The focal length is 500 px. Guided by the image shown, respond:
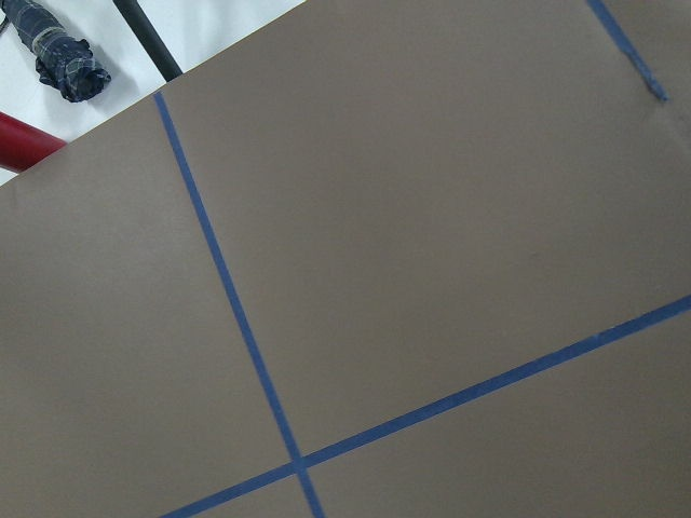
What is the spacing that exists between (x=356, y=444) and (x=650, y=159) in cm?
33.2

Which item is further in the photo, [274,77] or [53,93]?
[53,93]

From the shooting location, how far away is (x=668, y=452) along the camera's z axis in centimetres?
36.5

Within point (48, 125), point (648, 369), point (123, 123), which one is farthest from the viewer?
point (48, 125)

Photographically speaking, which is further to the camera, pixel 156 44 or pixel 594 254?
pixel 156 44

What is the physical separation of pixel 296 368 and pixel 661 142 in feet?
1.158

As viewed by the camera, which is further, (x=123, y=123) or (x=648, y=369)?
(x=123, y=123)

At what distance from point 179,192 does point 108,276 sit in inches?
4.53

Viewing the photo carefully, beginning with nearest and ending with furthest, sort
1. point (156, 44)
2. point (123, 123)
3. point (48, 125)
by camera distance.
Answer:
point (123, 123) → point (156, 44) → point (48, 125)

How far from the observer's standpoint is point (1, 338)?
54.4 centimetres

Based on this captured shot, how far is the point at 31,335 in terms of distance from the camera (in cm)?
53.3

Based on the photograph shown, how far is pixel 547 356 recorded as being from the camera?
39.6cm

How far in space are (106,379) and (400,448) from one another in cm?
29.9

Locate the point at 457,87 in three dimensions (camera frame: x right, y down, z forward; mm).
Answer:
(98, -154, 445)

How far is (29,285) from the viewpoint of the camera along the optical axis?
543 millimetres

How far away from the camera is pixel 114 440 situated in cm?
48.9

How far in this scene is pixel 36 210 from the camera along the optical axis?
1.818ft

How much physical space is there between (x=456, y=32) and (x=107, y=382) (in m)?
0.472

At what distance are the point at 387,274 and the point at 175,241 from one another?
0.217 meters

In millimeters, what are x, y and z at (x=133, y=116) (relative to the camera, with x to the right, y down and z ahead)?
(-227, -156, 536)

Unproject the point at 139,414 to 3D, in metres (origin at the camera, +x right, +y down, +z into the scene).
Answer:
(-0.200, 0.148, 0.486)

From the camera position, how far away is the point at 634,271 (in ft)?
1.270

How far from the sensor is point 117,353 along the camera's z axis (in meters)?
0.502
